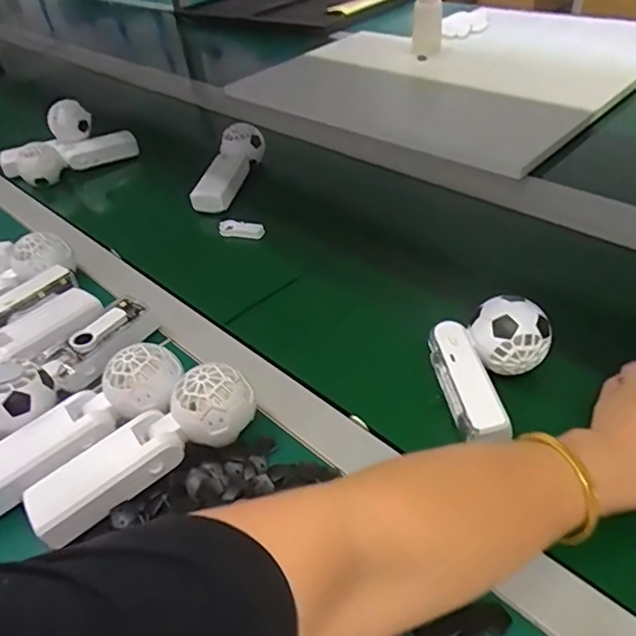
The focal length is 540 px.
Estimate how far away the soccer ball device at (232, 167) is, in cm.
74.1
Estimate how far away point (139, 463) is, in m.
0.37
